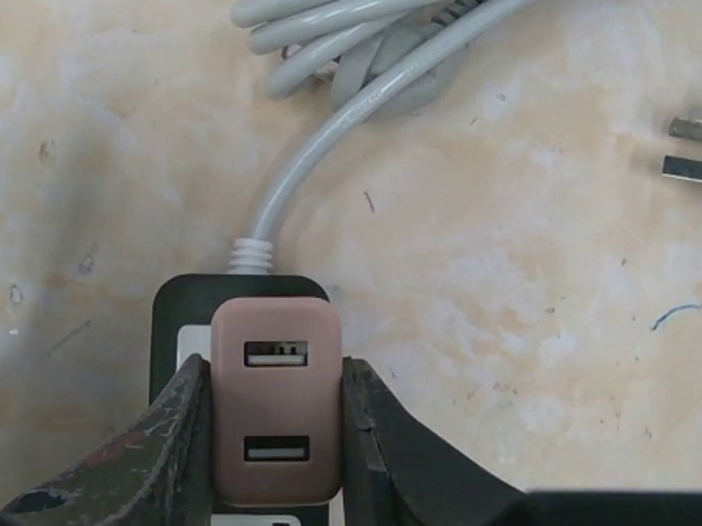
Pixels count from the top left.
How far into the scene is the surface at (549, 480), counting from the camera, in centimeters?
21.0 cm.
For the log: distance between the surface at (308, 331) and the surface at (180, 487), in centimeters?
5.4 cm.
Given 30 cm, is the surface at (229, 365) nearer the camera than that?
Yes.
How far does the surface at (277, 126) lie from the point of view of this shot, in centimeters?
21.7 cm.
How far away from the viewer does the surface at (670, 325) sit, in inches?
8.6 in.
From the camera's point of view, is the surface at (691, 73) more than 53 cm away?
No.
